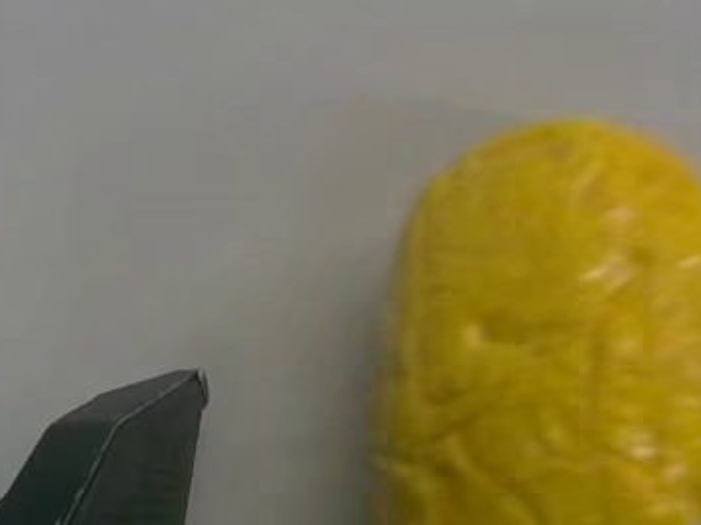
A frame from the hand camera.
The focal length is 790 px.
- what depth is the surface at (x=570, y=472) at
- around 0.066 metres
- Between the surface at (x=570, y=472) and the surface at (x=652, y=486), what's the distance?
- around 0.007 metres
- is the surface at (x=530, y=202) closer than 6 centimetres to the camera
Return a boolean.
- false
